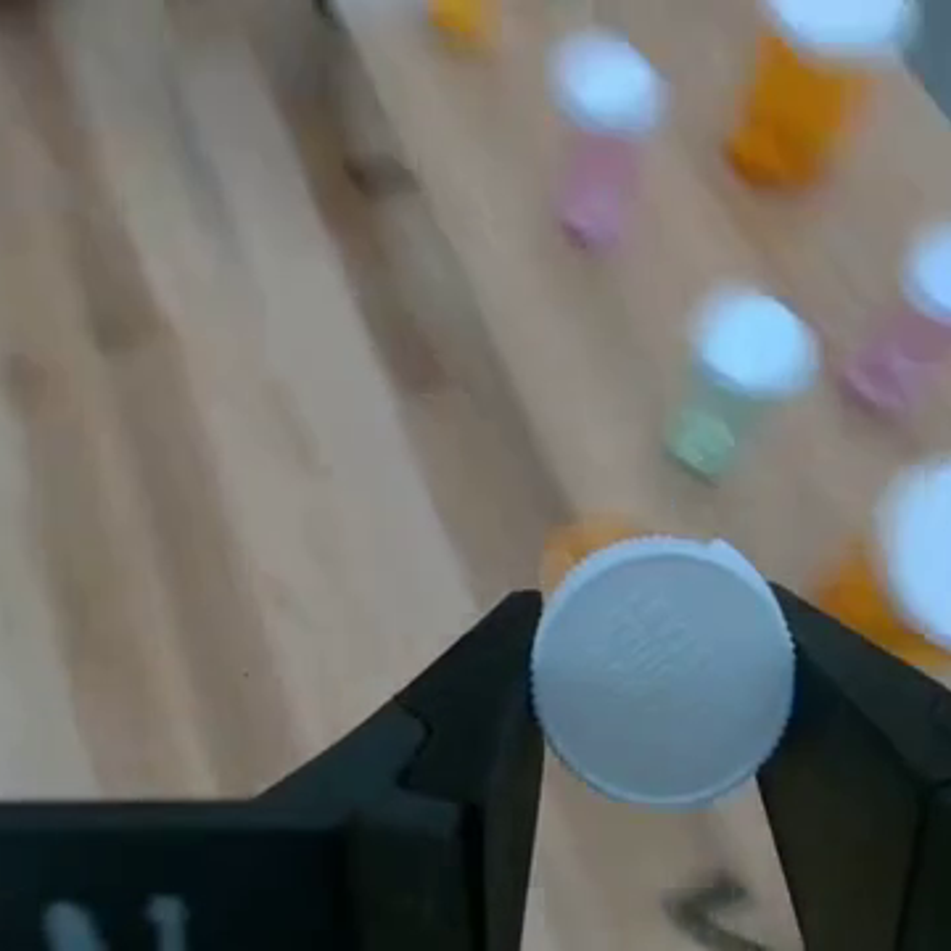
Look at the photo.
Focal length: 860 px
How distant is the orange bottle located at <661, 669> from the gripper fingertips?
[A] 0.7 cm
[B] 1.3 cm
[C] 2.5 cm
Answer: C
